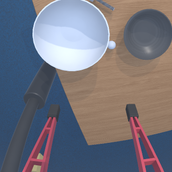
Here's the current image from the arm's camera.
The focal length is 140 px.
Prompt: L/R offset to the ball from the tips in centimetres? Reply in plain English.
Response: Maybe 5.4 cm right.

Prompt: Please estimate how far the ball lies ahead of the gripper tips along its pointing axis. Use centimetres. Reply in plain English.
Response: 28.4 cm or so.

